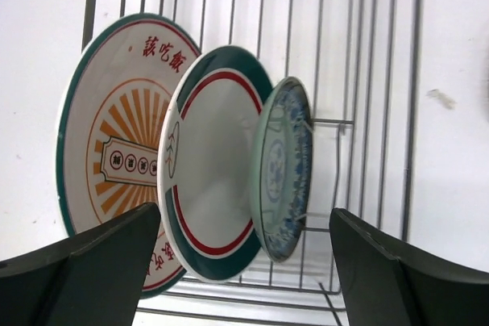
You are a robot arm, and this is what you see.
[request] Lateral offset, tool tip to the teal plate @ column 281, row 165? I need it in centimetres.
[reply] Right 2.8 cm
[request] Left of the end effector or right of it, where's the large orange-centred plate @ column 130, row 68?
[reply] Left
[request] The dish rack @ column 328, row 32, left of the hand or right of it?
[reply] Right
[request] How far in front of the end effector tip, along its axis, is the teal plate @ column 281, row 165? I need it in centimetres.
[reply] 10.2 cm
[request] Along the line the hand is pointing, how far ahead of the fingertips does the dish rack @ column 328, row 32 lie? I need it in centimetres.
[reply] 25.9 cm
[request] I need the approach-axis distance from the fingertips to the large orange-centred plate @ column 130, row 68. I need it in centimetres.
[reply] 10.2 cm
